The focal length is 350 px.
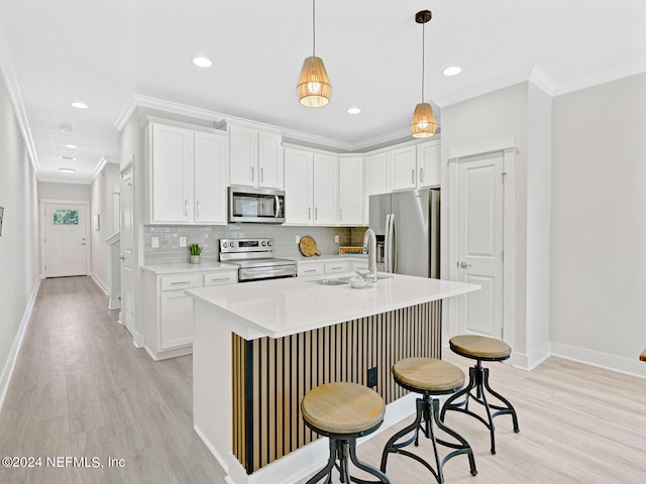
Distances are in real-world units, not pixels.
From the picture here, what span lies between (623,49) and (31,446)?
5.03 metres

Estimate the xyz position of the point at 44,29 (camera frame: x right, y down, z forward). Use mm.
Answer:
(-1980, -1513, 2482)

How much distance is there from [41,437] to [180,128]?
2.93 m

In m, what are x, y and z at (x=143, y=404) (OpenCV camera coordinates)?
(-1.33, 1.21, 2.60)

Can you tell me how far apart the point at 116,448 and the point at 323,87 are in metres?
2.38

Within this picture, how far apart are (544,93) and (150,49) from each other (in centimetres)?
358

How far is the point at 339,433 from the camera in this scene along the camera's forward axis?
1346mm

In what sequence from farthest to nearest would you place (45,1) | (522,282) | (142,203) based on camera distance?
(142,203)
(522,282)
(45,1)

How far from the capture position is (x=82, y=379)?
9.96 feet

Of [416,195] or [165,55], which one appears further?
[416,195]

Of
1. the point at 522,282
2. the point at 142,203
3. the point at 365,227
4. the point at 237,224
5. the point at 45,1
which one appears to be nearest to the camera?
the point at 45,1

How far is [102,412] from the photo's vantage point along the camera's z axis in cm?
248

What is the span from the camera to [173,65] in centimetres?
300

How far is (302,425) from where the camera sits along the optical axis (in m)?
1.90

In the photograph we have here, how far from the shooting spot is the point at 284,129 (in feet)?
15.8

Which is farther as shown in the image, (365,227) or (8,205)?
(365,227)

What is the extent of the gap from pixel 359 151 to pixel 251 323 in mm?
4855

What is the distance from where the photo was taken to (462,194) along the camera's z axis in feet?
12.1

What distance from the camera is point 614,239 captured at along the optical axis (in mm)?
3172

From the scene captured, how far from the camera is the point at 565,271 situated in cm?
347

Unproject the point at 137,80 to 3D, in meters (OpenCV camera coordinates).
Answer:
(-1.75, -1.53, 3.29)

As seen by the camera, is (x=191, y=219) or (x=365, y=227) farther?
(x=365, y=227)

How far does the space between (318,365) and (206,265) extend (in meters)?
2.32
